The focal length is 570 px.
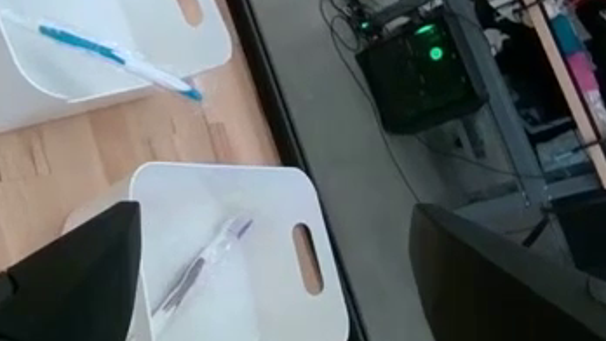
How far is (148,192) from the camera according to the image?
0.371 meters

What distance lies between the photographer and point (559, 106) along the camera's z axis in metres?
3.351

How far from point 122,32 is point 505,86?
10.389 feet

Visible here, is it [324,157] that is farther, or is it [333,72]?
[333,72]

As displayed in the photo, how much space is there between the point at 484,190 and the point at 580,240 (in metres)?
0.904

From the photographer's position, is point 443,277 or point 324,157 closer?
point 443,277

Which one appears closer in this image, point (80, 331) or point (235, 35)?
point (80, 331)

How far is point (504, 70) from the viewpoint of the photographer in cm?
341.5

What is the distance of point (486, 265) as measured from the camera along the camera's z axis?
86mm

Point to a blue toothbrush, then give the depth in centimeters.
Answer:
(86, 44), 36.3 centimeters

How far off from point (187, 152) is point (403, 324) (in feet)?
7.571

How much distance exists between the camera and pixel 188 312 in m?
0.421

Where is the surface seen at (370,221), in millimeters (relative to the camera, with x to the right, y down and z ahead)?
(293, 230, 2685)

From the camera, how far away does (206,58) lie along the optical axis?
43.0 centimetres

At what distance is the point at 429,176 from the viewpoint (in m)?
3.429

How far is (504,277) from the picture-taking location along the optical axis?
0.268ft

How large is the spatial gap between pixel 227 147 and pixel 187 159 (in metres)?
0.059

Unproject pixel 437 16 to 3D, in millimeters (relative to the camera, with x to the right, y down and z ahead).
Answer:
(689, -806, 3015)
